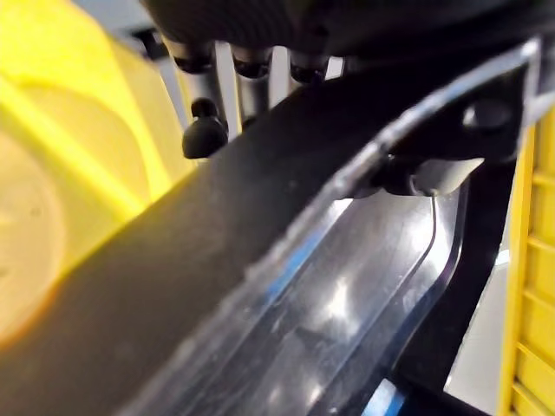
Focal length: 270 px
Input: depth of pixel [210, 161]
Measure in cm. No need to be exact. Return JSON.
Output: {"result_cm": 8}
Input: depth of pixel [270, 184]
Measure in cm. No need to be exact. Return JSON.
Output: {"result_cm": 6}
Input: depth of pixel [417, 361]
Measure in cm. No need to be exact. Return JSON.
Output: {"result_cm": 15}
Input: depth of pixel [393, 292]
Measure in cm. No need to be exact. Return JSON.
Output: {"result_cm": 16}
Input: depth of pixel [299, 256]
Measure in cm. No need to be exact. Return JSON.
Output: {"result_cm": 10}
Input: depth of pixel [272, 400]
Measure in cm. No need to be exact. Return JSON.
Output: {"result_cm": 11}
